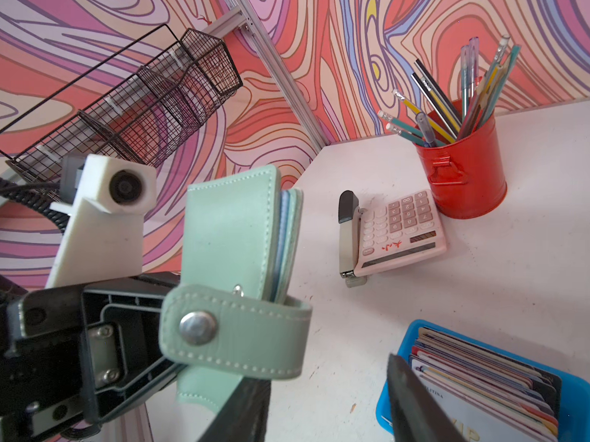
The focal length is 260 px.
[INFO] lateral correction for the blue tray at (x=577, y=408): right
[INFO] depth to the red pencil cup (centimetres): 29.8
[INFO] the blue tray up/down from approach axis (gripper frame) (centimetres; count down as positive): 8.6
[INFO] the pale pink calculator lateral side relative to the gripper: right
